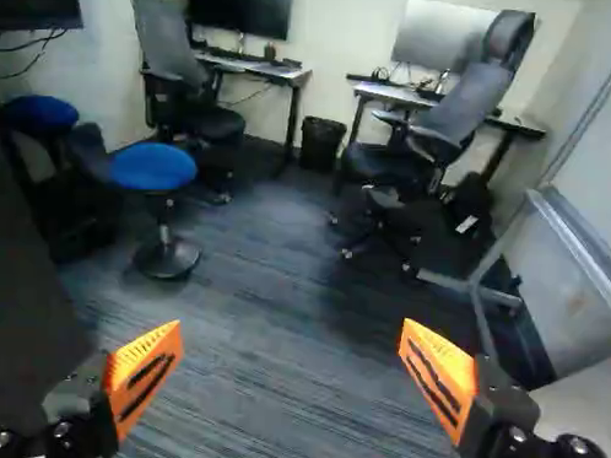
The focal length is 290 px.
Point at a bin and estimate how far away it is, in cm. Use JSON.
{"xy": [320, 144], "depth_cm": 246.3}
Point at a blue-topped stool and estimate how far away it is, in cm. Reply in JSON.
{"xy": [153, 166], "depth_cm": 115.0}
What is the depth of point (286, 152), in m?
2.618
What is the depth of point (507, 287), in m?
1.662
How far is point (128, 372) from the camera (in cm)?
13.3
